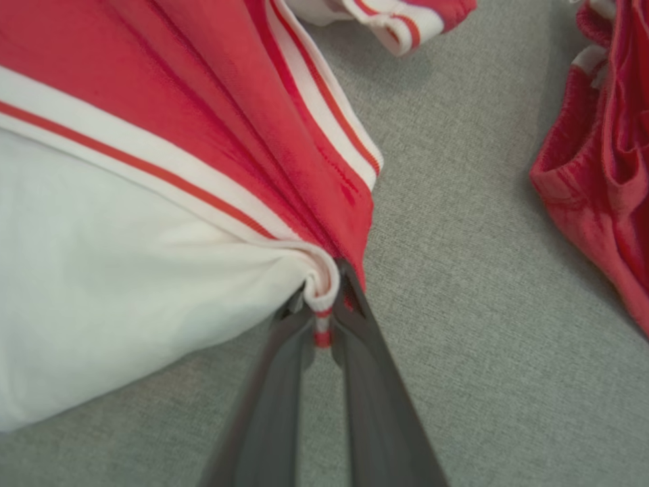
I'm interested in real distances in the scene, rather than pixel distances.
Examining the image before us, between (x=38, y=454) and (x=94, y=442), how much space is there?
0.066ft

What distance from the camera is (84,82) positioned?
0.110 meters

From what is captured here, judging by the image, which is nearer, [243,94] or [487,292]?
[243,94]

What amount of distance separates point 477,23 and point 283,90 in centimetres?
12.1

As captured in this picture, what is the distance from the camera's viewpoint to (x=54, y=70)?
108 millimetres

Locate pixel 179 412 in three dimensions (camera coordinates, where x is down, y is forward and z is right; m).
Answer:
(0.063, 0.119, -0.054)

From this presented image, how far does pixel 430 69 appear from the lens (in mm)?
156

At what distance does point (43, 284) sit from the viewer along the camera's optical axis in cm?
10.4

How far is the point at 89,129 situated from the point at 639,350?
0.270m

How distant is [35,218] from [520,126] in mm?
210

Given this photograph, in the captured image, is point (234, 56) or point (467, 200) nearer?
point (234, 56)

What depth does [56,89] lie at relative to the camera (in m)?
0.107

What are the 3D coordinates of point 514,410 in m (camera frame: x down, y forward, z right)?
(0.075, 0.149, 0.084)

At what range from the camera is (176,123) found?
11.5 centimetres

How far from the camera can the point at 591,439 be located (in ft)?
0.522

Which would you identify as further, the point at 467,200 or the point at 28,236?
the point at 467,200

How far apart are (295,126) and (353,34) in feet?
0.219

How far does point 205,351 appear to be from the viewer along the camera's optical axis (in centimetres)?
12.1

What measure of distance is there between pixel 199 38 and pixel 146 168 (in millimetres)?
48

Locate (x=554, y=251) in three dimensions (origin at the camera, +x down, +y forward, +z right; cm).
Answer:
(0.4, 16.2, 11.0)

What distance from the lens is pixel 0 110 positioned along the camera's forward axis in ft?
0.339
